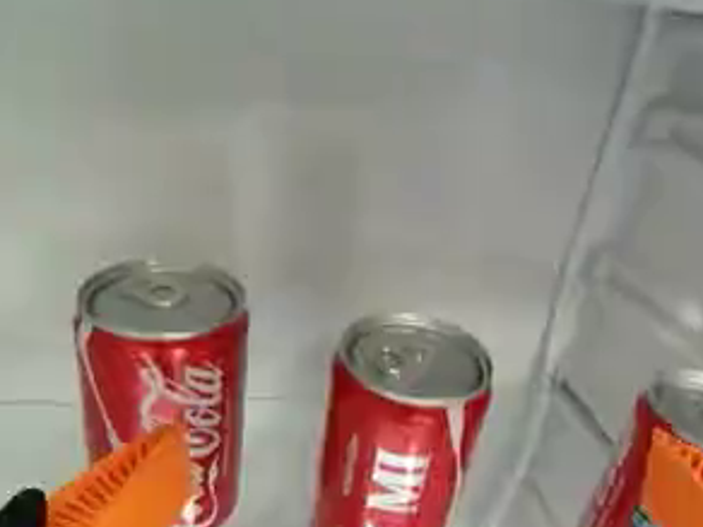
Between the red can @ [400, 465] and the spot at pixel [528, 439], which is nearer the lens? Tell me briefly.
the red can @ [400, 465]

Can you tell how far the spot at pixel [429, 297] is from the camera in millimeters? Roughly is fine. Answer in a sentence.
It's roughly 336 mm from the lens.

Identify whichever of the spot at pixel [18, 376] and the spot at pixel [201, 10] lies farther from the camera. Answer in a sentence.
I'd go with the spot at pixel [18, 376].

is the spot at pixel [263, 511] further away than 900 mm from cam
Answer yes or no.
No.

